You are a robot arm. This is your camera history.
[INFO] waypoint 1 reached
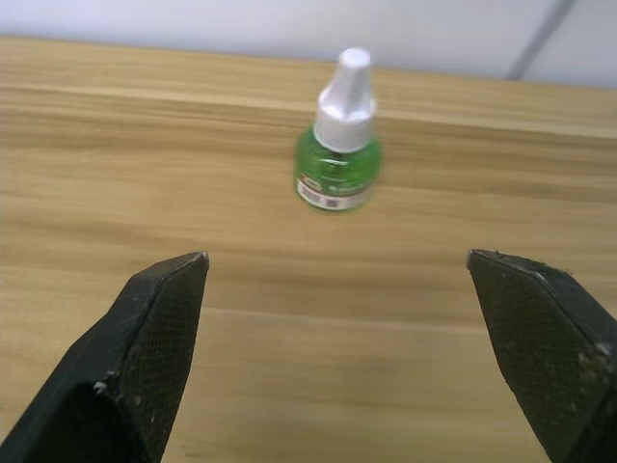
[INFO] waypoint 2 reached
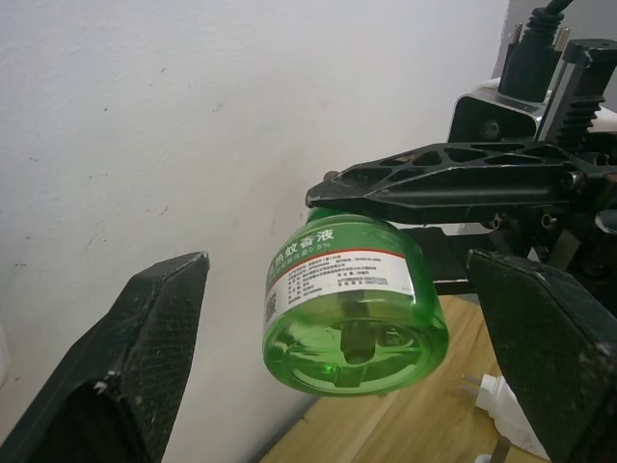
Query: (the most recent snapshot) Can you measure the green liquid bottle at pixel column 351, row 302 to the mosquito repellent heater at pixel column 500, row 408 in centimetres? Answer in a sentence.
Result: The Euclidean distance from the green liquid bottle at pixel column 351, row 302 to the mosquito repellent heater at pixel column 500, row 408 measures 28.9 centimetres.
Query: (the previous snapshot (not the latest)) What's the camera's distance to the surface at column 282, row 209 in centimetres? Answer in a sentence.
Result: The depth of the surface at column 282, row 209 is 19.1 centimetres.
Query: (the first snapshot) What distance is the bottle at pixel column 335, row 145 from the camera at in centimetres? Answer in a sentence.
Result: The distance from the camera to the bottle at pixel column 335, row 145 is 16.9 centimetres.
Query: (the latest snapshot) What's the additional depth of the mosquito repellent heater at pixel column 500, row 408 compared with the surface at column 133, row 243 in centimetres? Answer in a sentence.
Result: The depth gap between the surface at column 133, row 243 and the farther mosquito repellent heater at pixel column 500, row 408 is 12.9 centimetres.
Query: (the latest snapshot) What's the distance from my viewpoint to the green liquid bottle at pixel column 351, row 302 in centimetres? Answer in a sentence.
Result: Relative to the camera, the green liquid bottle at pixel column 351, row 302 sits at a depth of 8.5 centimetres.
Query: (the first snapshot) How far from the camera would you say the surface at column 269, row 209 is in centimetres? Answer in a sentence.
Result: Looking through the camera, the surface at column 269, row 209 is about 19.0 centimetres away.
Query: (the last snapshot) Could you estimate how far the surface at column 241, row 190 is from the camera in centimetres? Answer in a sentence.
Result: The distance between the lens and the surface at column 241, row 190 is 21.7 centimetres.
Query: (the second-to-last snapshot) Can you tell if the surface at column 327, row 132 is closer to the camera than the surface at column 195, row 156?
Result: yes
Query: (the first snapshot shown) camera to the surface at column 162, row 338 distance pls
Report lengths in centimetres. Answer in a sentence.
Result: From where the picture was taken, the surface at column 162, row 338 is about 6.9 centimetres away.
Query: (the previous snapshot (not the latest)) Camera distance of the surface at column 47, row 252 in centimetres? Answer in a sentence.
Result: The range from the camera to the surface at column 47, row 252 is 17.0 centimetres.
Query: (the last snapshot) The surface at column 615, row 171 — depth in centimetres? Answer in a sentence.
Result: The estimated depth of the surface at column 615, row 171 from the camera is 10.2 centimetres.
